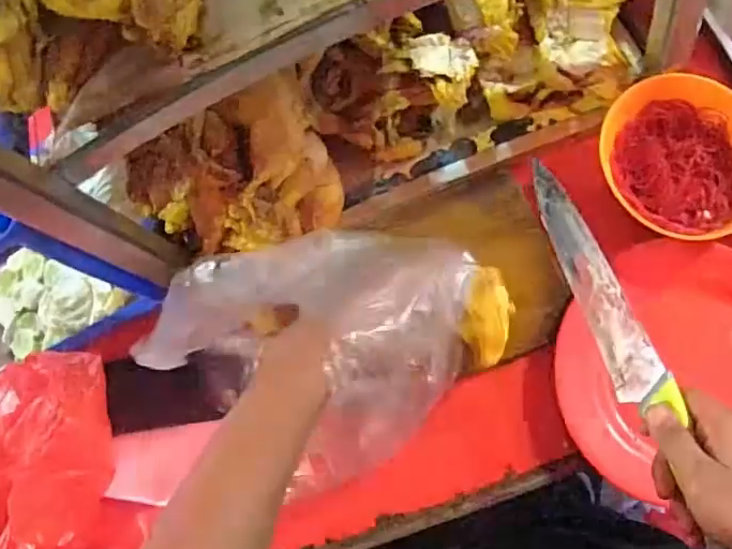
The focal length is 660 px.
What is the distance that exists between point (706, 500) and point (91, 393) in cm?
47.4

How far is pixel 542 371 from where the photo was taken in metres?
0.554

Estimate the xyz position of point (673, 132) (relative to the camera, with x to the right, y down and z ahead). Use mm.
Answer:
(265, -136, 530)

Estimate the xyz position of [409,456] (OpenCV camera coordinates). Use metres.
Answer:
(0.036, 0.151, 0.534)

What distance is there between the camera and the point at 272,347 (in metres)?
0.426

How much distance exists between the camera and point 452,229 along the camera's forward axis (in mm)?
584

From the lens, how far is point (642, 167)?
53.2 cm

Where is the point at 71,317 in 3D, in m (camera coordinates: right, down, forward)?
(-0.316, 0.034, 0.658)

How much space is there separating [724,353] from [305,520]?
1.282ft

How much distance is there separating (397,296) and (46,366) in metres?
0.336

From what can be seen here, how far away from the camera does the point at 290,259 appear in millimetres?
498

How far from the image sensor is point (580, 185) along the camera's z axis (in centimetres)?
59.9

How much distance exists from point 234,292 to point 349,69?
244mm

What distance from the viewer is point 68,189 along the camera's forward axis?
42.4cm

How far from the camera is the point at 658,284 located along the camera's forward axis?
1.785 ft

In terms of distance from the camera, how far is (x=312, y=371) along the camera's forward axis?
16.26 inches
